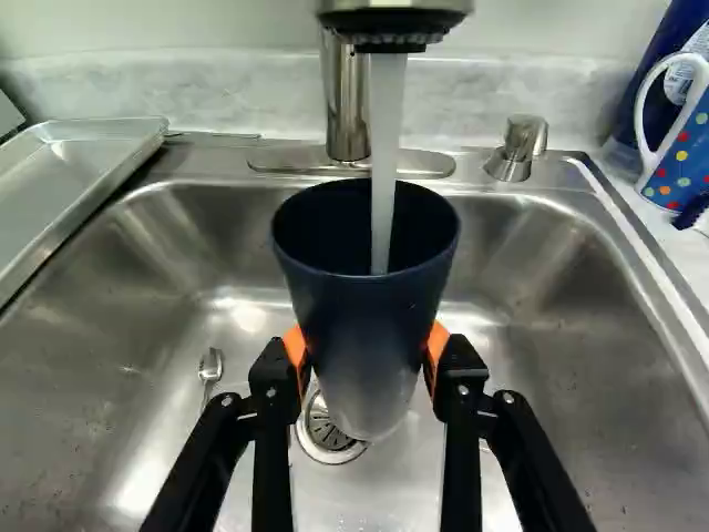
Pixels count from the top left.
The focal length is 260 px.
1. Depth reading at the shallow metal tray near (105, 151)?
35.7 cm
2. Depth reading at the spoon near (209, 369)?
37.5 cm
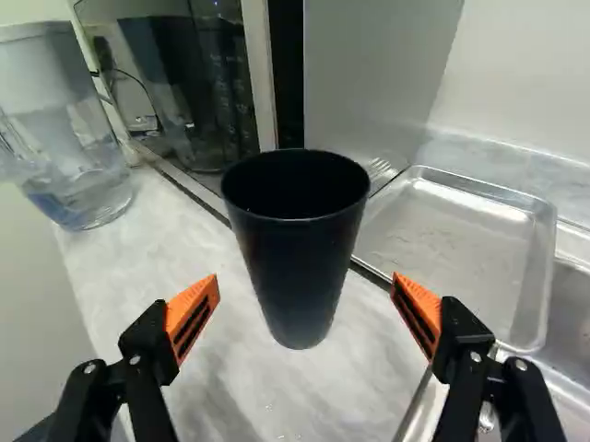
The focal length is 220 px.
3. Depth reading at the tray near (452, 244)?
31.6 cm
4. Depth reading at the black cup near (300, 249)?
11.2 cm
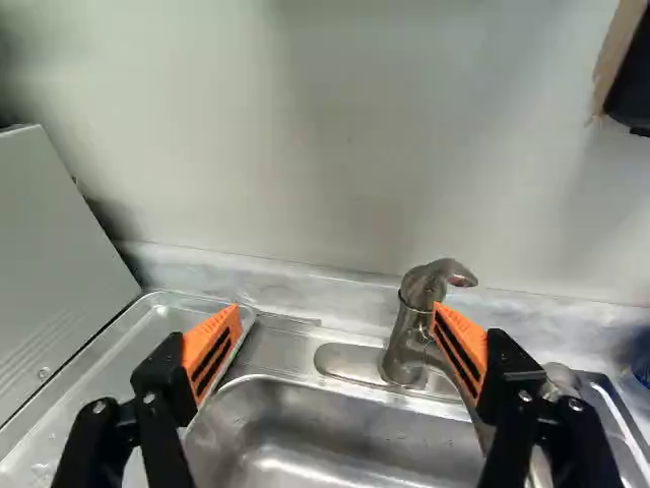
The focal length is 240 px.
5. Depth reading at the tray near (153, 316)?
44.8 cm
6. Depth reading at the faucet near (408, 341)?
27.7 cm
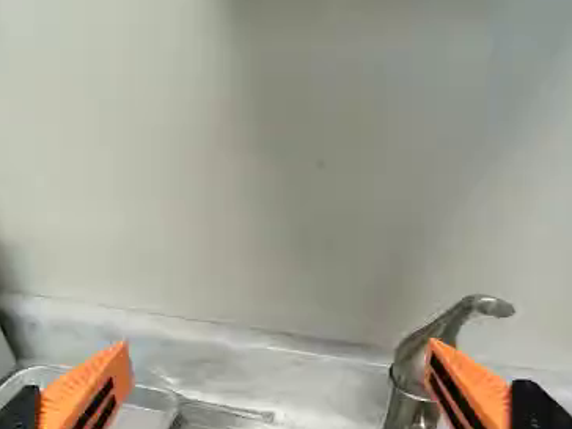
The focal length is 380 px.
7. Depth reading at the surface at (305, 294)?
40.5 cm
8. Depth reading at the surface at (139, 137)?
37.7 cm
